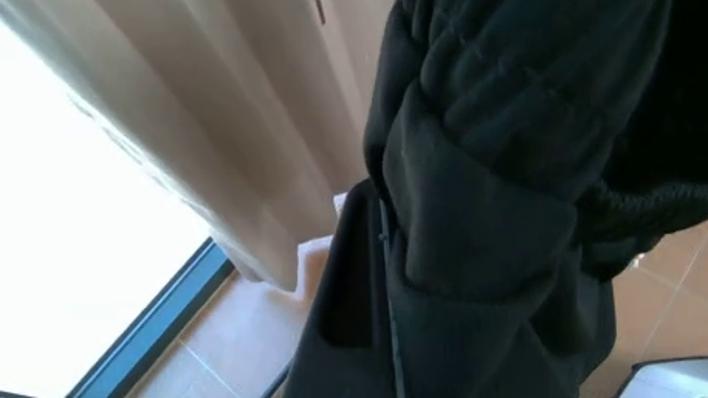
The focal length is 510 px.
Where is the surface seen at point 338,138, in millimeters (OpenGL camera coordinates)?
(-36, 145, -1232)

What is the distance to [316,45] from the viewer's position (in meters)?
0.98

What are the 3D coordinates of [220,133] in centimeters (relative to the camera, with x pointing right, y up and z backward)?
(-24.7, 12.1, -95.5)

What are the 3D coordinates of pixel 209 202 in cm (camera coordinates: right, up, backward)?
(-26.5, -0.6, -94.4)

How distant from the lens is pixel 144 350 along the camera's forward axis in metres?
1.31

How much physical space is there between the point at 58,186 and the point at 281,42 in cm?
54.2

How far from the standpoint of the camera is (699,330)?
1083 mm

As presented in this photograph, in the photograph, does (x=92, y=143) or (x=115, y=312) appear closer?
(x=92, y=143)

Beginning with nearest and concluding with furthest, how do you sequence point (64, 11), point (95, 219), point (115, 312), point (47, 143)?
1. point (64, 11)
2. point (47, 143)
3. point (95, 219)
4. point (115, 312)

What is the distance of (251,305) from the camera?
4.480 ft

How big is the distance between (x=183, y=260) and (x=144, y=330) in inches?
8.20

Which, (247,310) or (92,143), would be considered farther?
(247,310)

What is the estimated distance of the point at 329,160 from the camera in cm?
130.3

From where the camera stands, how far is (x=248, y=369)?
4.189 ft

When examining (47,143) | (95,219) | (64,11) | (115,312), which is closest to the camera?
(64,11)

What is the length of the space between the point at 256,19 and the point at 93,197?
542mm

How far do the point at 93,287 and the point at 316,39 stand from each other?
79.2cm

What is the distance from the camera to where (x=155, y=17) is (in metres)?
0.73

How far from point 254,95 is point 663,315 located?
3.301 ft

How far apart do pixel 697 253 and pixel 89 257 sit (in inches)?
55.97

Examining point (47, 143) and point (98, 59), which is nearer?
point (98, 59)

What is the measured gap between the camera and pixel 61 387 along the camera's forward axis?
4.131 ft

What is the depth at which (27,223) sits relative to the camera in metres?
1.01
